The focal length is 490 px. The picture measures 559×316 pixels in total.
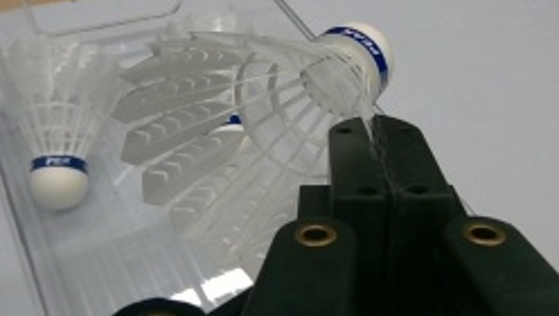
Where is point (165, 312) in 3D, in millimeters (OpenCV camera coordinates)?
(-15, 20, 65)

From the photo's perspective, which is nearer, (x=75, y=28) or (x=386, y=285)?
(x=386, y=285)

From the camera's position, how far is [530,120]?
35.3cm

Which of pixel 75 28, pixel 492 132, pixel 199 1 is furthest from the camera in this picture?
pixel 199 1

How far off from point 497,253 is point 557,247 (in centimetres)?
25.4

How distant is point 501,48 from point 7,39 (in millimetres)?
380

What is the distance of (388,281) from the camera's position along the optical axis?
8.5cm

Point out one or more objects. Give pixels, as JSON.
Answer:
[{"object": "clear plastic tray", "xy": [80, 265]}, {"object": "white shuttlecock", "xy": [309, 77]}]

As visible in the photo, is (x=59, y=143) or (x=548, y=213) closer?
(x=59, y=143)

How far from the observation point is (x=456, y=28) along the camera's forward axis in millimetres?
425

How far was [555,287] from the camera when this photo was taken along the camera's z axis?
6.1 cm

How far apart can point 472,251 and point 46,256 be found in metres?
0.228

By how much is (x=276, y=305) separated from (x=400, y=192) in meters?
0.032

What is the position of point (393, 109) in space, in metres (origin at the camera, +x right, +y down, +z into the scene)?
(0.082, -0.035, 0.345)

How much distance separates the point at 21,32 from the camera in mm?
356

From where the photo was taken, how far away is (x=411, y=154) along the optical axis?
3.83 inches

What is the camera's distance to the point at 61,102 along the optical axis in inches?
10.02

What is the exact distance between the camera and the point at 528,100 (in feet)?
1.212
